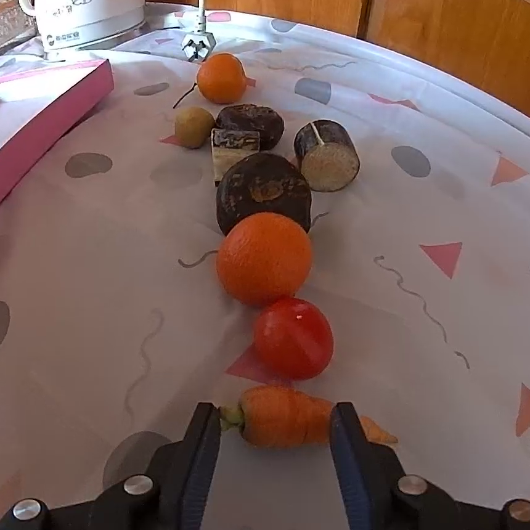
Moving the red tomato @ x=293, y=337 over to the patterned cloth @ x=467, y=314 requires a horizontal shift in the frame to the right.
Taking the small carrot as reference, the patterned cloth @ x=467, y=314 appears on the right side in the photo.
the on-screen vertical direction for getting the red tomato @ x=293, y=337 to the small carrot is down
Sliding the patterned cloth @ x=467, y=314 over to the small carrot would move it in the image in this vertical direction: down.
